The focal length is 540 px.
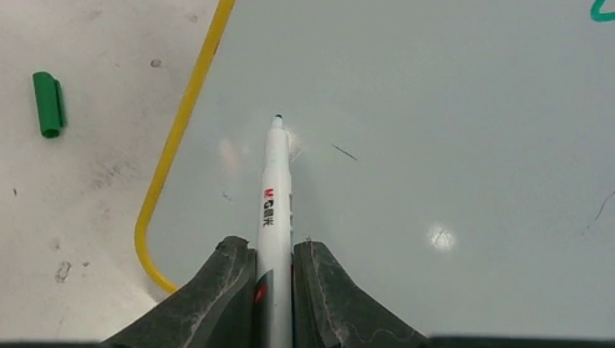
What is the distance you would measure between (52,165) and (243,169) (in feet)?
0.435

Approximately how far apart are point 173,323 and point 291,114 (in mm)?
139

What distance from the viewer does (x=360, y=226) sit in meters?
0.217

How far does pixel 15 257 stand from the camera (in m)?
0.268

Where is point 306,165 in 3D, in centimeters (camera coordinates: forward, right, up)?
(21.7, -0.1, 0.3)

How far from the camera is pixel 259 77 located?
0.704 ft

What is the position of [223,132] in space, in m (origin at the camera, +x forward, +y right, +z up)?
(0.226, -0.036, 0.017)

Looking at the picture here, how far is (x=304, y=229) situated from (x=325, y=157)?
33 millimetres

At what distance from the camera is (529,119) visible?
0.609 ft

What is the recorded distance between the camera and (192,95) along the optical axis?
226 millimetres

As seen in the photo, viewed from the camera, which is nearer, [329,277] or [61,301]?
[329,277]

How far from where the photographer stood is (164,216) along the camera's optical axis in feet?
0.816

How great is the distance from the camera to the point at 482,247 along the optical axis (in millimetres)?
202

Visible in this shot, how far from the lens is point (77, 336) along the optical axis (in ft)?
0.842

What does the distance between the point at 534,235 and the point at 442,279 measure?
0.124 ft

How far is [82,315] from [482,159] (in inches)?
7.89

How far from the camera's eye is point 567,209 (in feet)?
0.618

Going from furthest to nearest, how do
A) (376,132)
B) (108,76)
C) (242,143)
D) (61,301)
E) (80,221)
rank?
(108,76)
(80,221)
(61,301)
(242,143)
(376,132)

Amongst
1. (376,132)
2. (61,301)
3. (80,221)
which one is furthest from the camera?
(80,221)

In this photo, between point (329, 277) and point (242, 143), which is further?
point (242, 143)

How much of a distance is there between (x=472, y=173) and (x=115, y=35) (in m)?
0.252

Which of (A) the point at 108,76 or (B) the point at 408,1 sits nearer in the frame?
(B) the point at 408,1

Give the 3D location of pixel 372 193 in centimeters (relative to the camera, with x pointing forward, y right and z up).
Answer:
(21.1, 2.5, -0.8)
